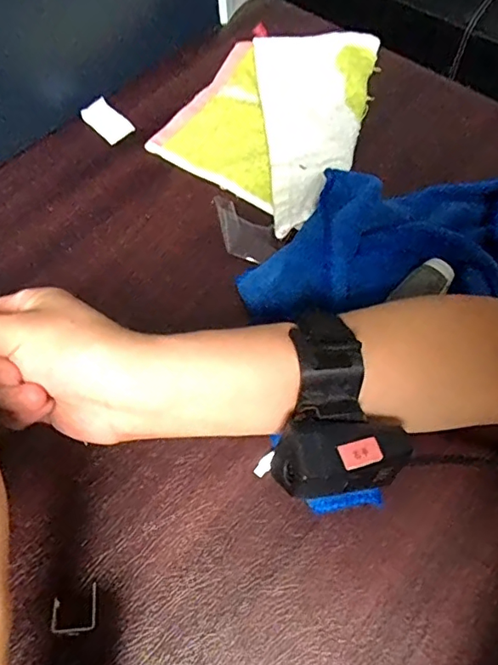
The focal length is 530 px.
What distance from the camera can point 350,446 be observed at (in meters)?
0.260

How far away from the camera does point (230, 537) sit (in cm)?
32.8

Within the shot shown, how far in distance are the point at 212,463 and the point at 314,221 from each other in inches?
7.26

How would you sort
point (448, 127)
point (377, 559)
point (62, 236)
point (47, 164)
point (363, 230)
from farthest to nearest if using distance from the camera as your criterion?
point (448, 127) → point (47, 164) → point (62, 236) → point (363, 230) → point (377, 559)

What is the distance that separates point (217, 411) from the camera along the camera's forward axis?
0.878ft

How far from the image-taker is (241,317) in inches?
15.79

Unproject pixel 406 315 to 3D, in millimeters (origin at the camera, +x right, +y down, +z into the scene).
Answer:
(88, -9, 299)

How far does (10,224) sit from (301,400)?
32.4 cm

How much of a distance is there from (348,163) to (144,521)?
328 millimetres

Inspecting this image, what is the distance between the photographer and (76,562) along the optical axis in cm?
32.4

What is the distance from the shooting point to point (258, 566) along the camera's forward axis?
32.0 centimetres

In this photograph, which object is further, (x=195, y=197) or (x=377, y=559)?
(x=195, y=197)

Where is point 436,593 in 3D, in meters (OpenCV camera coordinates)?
(0.110, 0.153, 0.313)

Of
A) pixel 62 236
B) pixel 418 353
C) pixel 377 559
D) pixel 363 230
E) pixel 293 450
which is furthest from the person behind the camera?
pixel 62 236

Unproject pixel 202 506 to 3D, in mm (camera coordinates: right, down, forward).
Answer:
(-29, 110, 339)

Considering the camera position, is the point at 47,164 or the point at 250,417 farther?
the point at 47,164

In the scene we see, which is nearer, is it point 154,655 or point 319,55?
point 154,655

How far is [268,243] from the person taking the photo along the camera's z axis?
435 mm

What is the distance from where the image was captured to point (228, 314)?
40.9 centimetres

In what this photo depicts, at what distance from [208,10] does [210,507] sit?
518 mm

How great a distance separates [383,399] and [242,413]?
3.15 inches

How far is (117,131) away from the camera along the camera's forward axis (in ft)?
1.667

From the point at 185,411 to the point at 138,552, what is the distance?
0.121 meters
